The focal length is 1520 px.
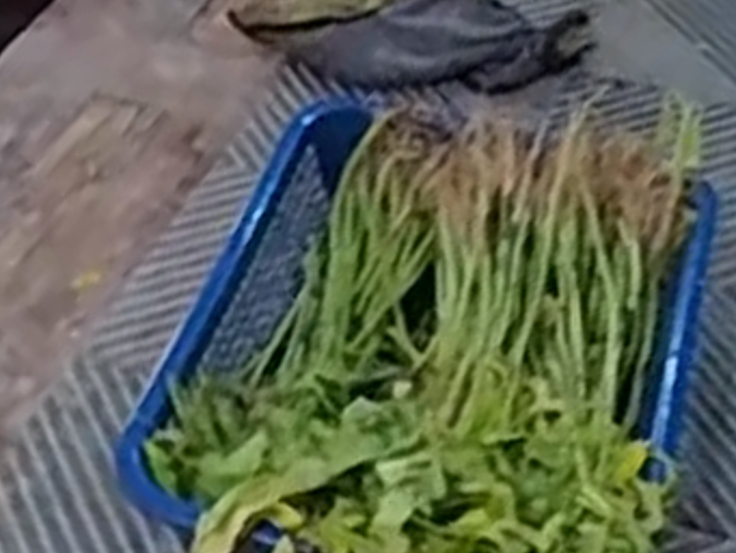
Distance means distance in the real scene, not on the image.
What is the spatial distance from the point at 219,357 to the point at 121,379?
0.09 m

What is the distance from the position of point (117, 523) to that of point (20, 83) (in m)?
0.38

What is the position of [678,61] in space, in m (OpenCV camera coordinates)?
(0.230, -0.159, 1.122)

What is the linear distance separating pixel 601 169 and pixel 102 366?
30.8 cm

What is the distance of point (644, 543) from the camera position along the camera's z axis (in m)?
0.67

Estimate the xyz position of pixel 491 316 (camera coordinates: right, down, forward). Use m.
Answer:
(0.066, 0.021, 0.813)

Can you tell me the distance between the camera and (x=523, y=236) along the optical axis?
0.85m

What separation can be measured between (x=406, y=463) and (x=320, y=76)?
1.503ft

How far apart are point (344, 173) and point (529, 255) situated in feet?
0.47

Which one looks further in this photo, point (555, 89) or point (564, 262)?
point (555, 89)

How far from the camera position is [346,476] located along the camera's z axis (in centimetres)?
70.1

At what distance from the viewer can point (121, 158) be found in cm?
101.9

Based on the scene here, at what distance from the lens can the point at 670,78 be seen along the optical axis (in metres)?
1.11

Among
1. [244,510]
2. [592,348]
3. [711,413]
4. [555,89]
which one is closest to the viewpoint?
[244,510]

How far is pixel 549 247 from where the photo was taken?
846mm

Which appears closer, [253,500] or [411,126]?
[253,500]

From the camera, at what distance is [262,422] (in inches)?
31.23

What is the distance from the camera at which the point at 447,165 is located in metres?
0.90

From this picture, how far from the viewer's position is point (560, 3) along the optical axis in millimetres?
1134

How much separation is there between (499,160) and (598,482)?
0.25 m

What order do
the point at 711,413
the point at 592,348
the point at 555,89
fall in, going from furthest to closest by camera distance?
the point at 555,89 > the point at 711,413 > the point at 592,348

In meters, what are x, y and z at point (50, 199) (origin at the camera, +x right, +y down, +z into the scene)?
(-0.203, -0.049, 0.988)

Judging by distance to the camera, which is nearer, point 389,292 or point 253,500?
point 253,500
